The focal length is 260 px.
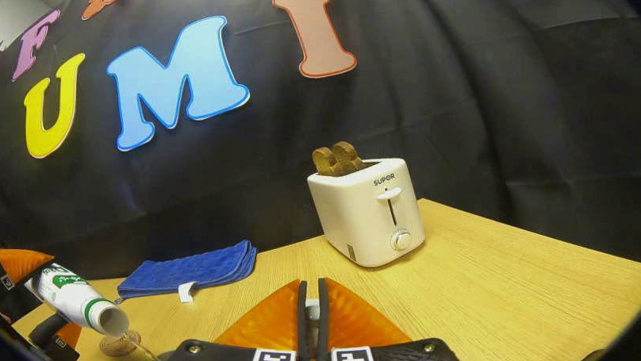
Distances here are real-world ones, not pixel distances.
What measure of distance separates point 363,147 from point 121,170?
23.45 inches

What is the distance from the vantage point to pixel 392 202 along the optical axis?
0.32 metres

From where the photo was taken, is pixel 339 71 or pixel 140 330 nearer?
pixel 140 330

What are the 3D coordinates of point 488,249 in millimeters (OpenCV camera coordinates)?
(220, 103, 268)

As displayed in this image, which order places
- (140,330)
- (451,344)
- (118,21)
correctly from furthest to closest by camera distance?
(118,21), (140,330), (451,344)

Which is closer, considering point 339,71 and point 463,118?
point 463,118

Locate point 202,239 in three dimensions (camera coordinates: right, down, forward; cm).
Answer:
(-27.4, 15.9, 53.5)

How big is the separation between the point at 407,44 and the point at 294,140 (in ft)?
1.38

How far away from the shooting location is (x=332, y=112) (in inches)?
22.92

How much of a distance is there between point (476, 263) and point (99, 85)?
88.2cm

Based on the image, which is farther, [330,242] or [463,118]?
[463,118]

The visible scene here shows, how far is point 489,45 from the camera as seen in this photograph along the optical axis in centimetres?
39.4

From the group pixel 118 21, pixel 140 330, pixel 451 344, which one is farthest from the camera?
pixel 118 21

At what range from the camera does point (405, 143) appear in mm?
614

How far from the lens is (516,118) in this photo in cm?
39.7

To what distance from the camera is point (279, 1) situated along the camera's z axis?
535 mm

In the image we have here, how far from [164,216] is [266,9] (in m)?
0.67

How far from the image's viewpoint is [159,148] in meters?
0.49

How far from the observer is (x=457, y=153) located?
1.770ft

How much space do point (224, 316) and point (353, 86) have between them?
0.61 metres

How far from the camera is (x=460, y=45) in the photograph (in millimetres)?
460

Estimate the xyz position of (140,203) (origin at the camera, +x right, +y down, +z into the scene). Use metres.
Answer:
(-0.421, 0.065, 0.487)

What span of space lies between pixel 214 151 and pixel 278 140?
0.483 feet
